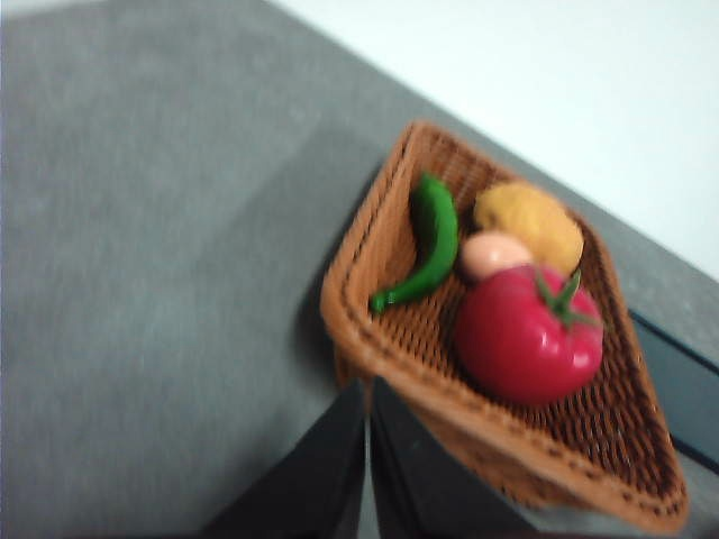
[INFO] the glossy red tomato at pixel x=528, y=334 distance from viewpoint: 26.5 cm
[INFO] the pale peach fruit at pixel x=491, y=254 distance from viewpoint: 35.9 cm
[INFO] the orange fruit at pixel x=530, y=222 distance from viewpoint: 38.9 cm
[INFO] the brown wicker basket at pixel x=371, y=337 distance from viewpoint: 21.1 cm
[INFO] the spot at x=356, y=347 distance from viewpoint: 20.6 cm
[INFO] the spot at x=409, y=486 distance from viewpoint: 7.6 cm
